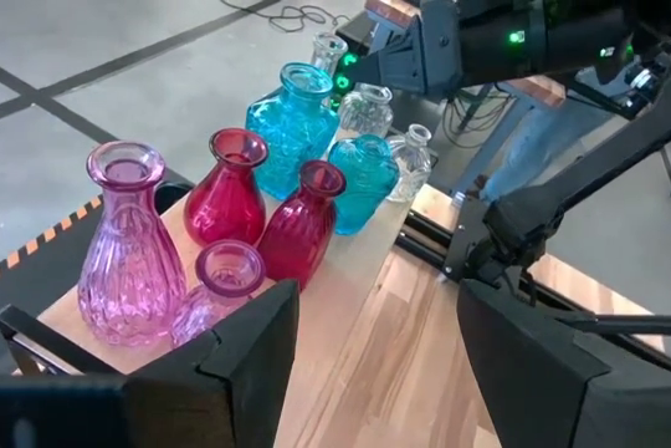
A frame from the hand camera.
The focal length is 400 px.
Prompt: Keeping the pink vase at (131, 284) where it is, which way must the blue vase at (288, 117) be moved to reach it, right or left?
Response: left

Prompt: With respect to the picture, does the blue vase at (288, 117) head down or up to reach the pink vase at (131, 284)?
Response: down

